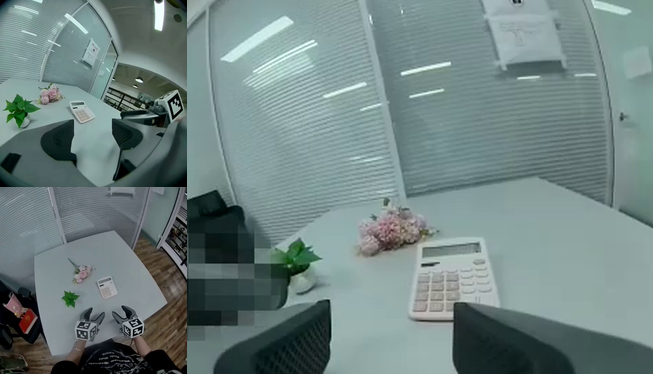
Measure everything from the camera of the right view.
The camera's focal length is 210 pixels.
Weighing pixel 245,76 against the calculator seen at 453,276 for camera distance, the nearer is the calculator seen at 453,276.
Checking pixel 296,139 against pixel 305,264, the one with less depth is pixel 305,264.
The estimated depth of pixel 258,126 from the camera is 0.96 meters.
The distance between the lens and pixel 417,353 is 0.20 meters.
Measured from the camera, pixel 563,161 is 0.94 meters away.
